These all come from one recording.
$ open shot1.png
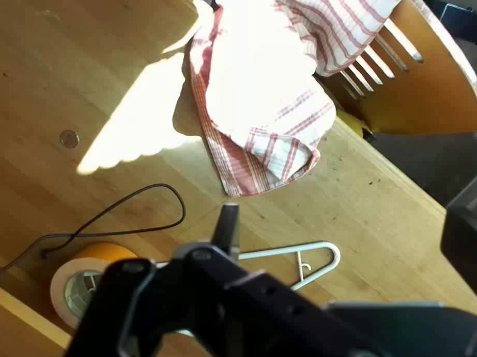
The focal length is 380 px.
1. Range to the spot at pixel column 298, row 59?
Close to 48.1 cm.
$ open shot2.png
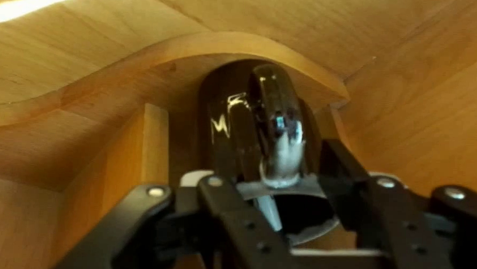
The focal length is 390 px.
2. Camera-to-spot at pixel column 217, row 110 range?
20.2 cm, roughly.
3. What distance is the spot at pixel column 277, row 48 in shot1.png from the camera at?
Roughly 47.5 cm.
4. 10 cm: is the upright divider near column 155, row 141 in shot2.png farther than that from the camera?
Yes
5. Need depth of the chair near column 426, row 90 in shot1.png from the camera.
47.5 cm, roughly.
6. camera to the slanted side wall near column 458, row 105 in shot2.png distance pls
21.2 cm or so.
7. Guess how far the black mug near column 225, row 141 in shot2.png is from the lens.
15.9 cm.
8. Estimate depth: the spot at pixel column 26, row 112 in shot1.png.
Roughly 54.1 cm.
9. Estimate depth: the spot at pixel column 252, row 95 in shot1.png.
Close to 47.8 cm.
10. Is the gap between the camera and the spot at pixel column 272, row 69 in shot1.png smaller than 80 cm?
Yes
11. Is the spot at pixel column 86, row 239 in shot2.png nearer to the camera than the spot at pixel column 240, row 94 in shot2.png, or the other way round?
The spot at pixel column 86, row 239 in shot2.png, it seems.
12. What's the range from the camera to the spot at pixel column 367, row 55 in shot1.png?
Somewhere near 52.5 cm.
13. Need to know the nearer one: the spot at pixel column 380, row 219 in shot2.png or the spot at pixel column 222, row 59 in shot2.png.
Closer: the spot at pixel column 380, row 219 in shot2.png
